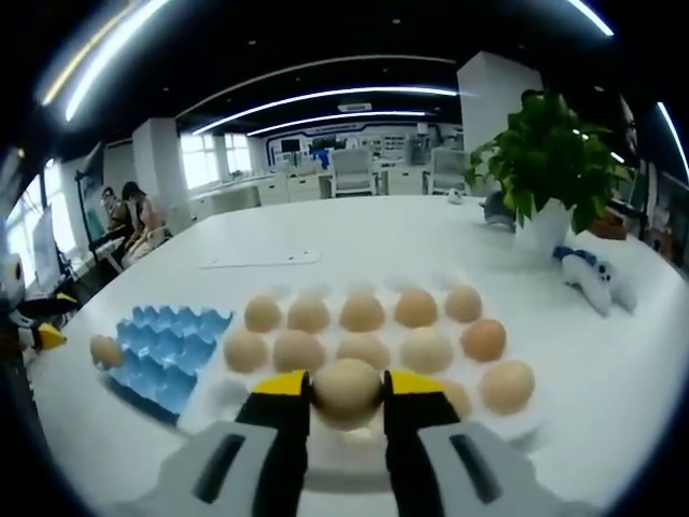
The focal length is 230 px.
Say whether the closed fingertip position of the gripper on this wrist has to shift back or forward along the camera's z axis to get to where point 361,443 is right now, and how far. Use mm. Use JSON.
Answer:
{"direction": "back", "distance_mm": 19}

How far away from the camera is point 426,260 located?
1.255 feet

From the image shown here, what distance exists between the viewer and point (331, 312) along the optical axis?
22.0 cm

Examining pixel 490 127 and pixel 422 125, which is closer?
pixel 490 127

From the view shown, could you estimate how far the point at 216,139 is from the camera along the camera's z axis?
482.9 centimetres

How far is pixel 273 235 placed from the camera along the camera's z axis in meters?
0.586

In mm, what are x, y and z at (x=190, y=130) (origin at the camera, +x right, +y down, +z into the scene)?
(-3947, -3407, 3848)

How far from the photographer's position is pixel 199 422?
0.113 meters

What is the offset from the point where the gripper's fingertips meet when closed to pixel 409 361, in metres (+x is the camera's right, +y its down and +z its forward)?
(0.036, 0.017, 0.030)

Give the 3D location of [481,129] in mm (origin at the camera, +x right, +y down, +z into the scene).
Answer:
(1826, -1867, 2256)

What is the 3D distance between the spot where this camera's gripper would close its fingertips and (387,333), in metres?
0.067

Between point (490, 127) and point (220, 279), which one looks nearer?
point (220, 279)

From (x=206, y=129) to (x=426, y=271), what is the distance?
648.0cm

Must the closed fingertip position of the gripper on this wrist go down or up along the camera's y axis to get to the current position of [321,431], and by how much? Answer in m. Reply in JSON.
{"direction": "down", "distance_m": 0.051}

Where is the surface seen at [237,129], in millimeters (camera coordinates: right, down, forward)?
(-3285, -4086, 5241)

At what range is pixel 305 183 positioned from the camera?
2.435 metres

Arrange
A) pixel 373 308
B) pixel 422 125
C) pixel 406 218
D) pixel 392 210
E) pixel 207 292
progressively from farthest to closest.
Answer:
pixel 422 125 → pixel 392 210 → pixel 406 218 → pixel 207 292 → pixel 373 308

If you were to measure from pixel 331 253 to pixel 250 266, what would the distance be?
0.166 m

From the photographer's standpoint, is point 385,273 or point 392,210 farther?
point 392,210

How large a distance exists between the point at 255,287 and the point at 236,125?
6901 millimetres

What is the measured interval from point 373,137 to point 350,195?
4592 mm

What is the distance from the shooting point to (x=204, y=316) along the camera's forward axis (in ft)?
0.798

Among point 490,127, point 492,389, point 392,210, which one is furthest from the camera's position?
point 490,127

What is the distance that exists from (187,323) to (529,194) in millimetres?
570

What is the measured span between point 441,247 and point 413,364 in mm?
322

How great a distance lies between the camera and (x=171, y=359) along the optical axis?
6.37 inches

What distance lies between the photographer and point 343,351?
0.552 feet
